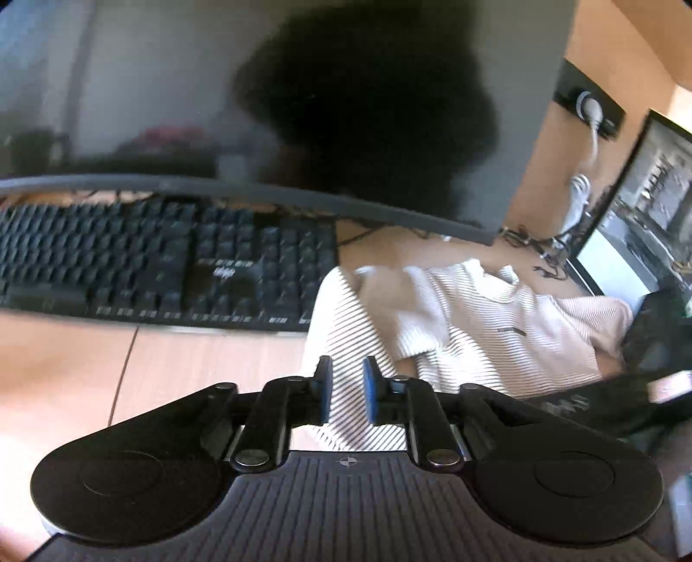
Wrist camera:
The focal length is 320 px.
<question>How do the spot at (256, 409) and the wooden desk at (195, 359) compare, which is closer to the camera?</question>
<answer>Closer: the spot at (256, 409)</answer>
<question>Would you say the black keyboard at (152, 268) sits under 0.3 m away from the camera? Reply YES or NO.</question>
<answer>YES</answer>
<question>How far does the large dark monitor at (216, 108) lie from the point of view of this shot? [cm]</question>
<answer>I'd estimate 20.4 cm.</answer>
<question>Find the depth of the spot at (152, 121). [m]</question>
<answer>About 0.193 m from the camera.</answer>
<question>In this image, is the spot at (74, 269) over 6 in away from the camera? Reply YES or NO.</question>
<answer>YES</answer>
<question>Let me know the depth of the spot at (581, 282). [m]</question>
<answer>Depth: 0.553 m.</answer>
